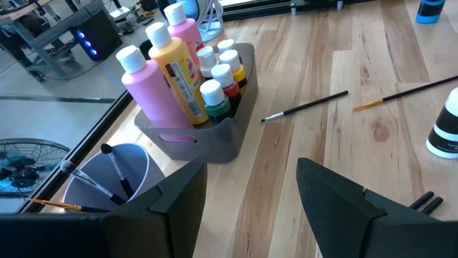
What is the depth gap between the gripper fingertips and the pink bottle at pixel (144, 81), along the approach direction only (centimeters)?
17.9
How far must the end effector travel sideways and vertically to aim directly at the pink bottle at pixel (144, 81) (centimeters)?
11.2 left, 1.7 up
Left or right: which way must the jaws travel to line up with the dark grey tray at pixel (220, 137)?
left
Along the approach vector, what's the offset from the TCP to the dark grey tray (centimeters)?
17.0
